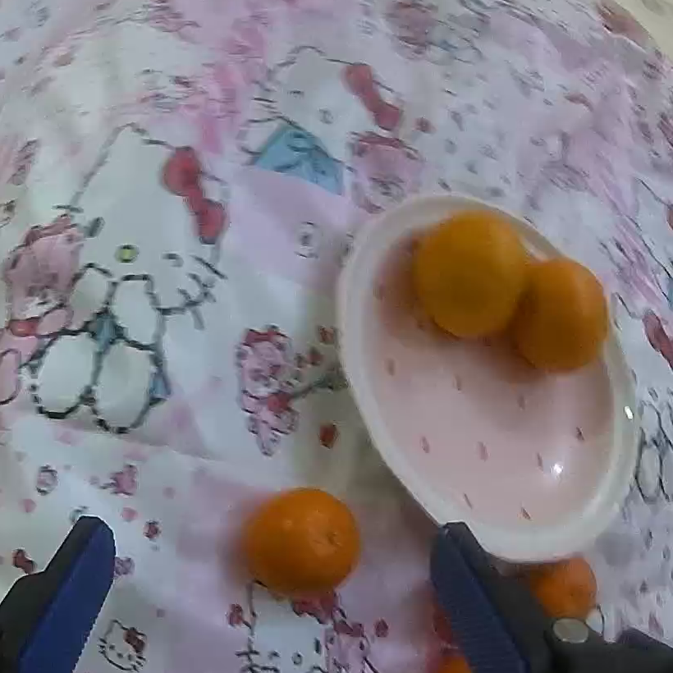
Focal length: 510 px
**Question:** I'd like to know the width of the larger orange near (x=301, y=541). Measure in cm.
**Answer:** 4.2

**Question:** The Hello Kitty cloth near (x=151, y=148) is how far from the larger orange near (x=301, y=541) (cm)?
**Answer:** 17.7

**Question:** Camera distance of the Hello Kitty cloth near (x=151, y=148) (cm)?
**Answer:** 20.3

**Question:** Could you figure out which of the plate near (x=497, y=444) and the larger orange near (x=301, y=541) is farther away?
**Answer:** plate

